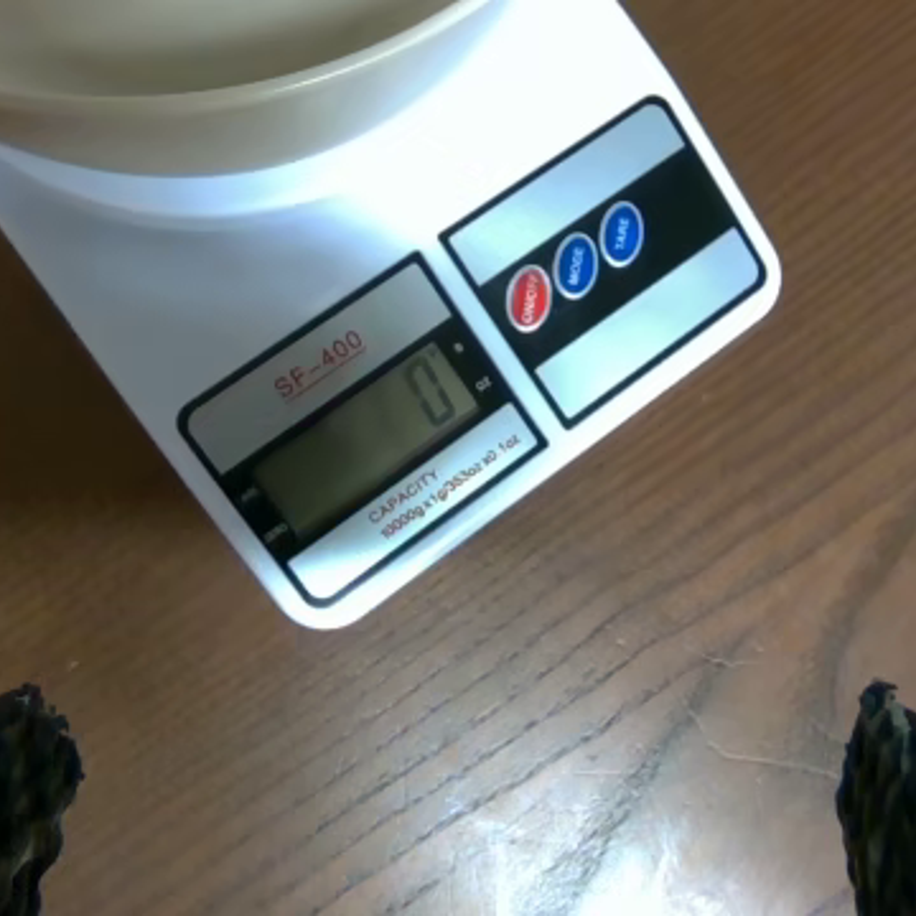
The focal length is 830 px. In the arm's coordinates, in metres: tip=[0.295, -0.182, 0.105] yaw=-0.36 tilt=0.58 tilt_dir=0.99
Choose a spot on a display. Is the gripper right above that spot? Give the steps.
Display: pixel (332, 466)
Spot straight below the gripper: (397, 644)
Gap right in the image ~ -0.017 m
Gap up in the image ~ 0.042 m
Image right, in the arm's axes = (cos(yaw), sin(yaw)) = (cos(-0.36), sin(-0.36)) = (0.936, -0.352)
Image up, in the arm's axes = (-sin(yaw), cos(yaw)) = (0.352, 0.936)
Move = gap right * image right + gap up * image up = -0.017 * (0.936, -0.352) + 0.042 * (0.352, 0.936) = (-0.001, 0.045) m
Target = tip + move = (0.295, -0.182) + (-0.001, 0.045) = (0.294, -0.137) m
Distance to move = sqrt((-0.001)**2 + 0.045**2) = 0.045 m
Lined up (within 0.02 m)? 0.045 >= 0.02, so no
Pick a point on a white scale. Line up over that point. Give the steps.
White scale: pixel (382, 319)
Spot straight below the gripper: (397, 644)
Gap right in the image ~ -0.006 m
Gap up in the image ~ 0.076 m
Image right, in the arm's axes = (cos(yaw), sin(yaw)) = (cos(-0.36), sin(-0.36)) = (0.936, -0.352)
Image up, in the arm's axes = (-sin(yaw), cos(yaw)) = (0.352, 0.936)
Move = gap right * image right + gap up * image up = -0.006 * (0.936, -0.352) + 0.076 * (0.352, 0.936) = (0.021, 0.073) m
Target = tip + move = (0.295, -0.182) + (0.021, 0.073) = (0.316, -0.109) m
Distance to move = sqrt(0.021**2 + 0.073**2) = 0.076 m
Lined up before moving (within 0.02 m)? 0.076 >= 0.02, so no
